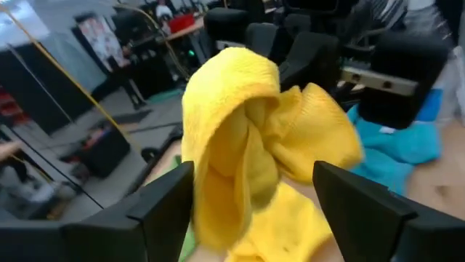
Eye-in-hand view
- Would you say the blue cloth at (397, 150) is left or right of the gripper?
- Right.
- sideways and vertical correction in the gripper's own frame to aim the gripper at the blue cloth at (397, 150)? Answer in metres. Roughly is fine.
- 0.27m right, then 0.11m down.
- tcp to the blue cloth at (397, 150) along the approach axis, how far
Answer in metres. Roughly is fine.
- 0.27m.
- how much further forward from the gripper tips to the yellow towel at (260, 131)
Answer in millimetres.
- 18mm.
